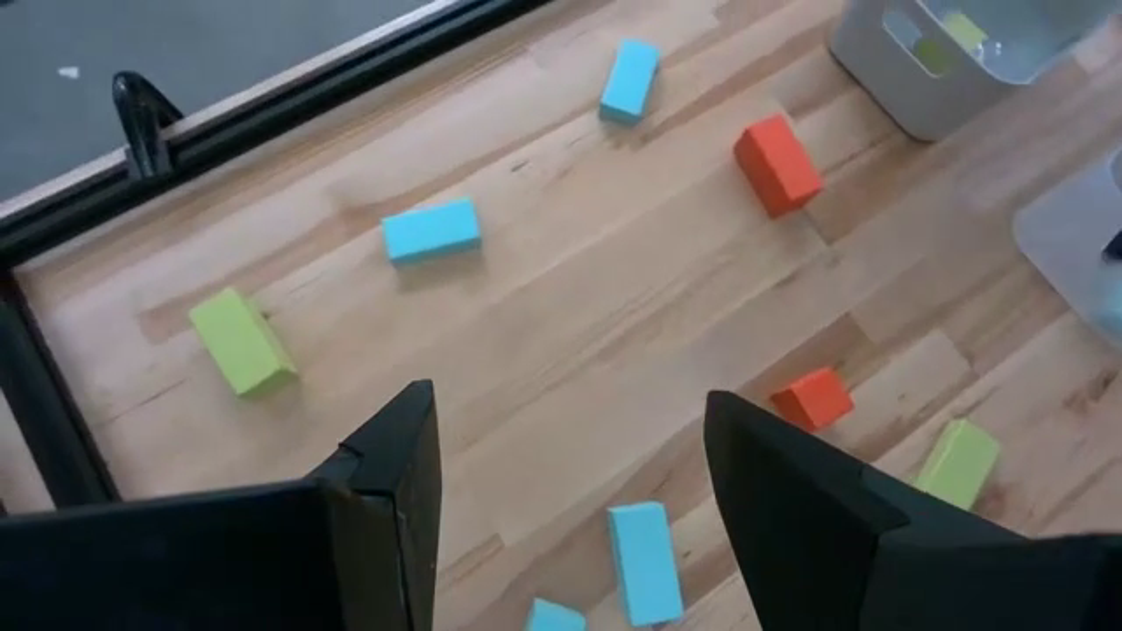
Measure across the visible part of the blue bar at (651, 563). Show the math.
Actual span ≈ 3.4 cm
Edges: (616, 569), (675, 559)
Span in the image = sqrt((675 - 616)^2 + (569 - 559)^2) = 60 px
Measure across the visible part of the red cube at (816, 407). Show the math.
Actual span ≈ 3.2 cm
Edges: (799, 379), (827, 426)
Span in the image = sqrt((827 - 799)^2 + (426 - 379)^2) = 55 px
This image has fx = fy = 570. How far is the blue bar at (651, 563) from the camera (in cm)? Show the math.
Depth = focal length * actual span / span in the image = 570 * 3.4 / 60 = 32.3 cm
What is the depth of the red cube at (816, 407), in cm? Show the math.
Depth = focal length * actual span / span in the image = 570 * 3.2 / 55 = 33.2 cm
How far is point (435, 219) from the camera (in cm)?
37.0
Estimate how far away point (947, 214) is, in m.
0.419
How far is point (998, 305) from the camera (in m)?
0.404
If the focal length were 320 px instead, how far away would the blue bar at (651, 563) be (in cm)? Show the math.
Depth = focal length * actual span / span in the image = 320 * 3.4 / 60 = 18.1 cm
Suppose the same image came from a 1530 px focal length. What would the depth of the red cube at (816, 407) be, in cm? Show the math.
Depth = focal length * actual span / span in the image = 1530 * 3.2 / 55 = 89.0 cm
